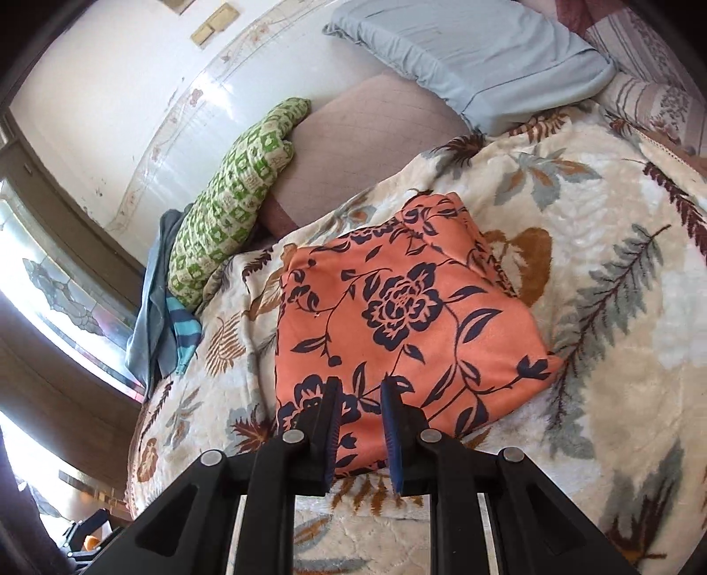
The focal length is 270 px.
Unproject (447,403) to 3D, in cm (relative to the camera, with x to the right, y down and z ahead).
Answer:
(5.5, 5.7, 15.5)

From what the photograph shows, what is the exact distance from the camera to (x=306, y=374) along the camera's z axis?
0.743 feet

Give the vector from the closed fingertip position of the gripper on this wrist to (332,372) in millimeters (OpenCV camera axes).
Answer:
(-22, 13, 89)

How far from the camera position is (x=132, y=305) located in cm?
94.9

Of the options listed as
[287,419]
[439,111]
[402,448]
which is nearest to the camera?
[402,448]

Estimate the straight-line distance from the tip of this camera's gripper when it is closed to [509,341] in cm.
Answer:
9.1

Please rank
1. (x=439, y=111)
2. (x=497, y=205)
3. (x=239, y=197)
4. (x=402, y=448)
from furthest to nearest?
1. (x=239, y=197)
2. (x=439, y=111)
3. (x=497, y=205)
4. (x=402, y=448)

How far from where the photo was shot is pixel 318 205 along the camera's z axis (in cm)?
56.4

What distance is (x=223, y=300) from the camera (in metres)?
0.596

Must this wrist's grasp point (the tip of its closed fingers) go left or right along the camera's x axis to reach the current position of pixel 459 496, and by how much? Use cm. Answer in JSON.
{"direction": "right", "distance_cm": 2.4}

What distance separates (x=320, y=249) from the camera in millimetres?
319

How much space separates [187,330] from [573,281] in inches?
29.54

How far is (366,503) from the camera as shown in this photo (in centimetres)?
16.4

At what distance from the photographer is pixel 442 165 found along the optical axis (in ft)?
1.140

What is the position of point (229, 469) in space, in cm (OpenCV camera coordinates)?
(-3.9, 4.8, 6.5)

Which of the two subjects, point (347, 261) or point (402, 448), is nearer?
point (402, 448)

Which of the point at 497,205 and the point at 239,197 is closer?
the point at 497,205

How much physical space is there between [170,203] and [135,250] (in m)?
0.369

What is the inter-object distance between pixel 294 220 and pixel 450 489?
625mm

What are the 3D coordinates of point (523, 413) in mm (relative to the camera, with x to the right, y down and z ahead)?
(107, 66, 144)

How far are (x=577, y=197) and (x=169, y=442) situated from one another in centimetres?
74.9

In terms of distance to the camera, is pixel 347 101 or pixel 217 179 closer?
pixel 347 101

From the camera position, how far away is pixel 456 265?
0.626 feet

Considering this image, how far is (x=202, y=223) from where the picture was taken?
548 millimetres

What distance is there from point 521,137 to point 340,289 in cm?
36.2

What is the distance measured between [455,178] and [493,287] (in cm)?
26.4

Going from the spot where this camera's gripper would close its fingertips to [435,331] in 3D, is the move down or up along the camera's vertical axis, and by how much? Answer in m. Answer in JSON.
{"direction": "up", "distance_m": 0.022}
